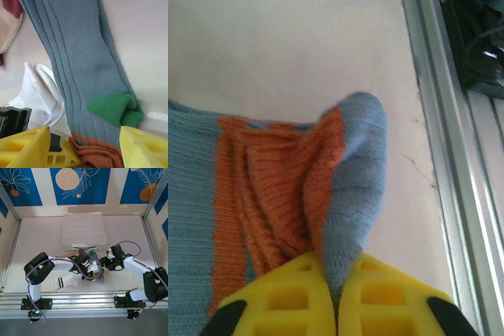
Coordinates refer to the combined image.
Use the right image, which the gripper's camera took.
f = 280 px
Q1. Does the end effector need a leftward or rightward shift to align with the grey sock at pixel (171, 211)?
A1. left

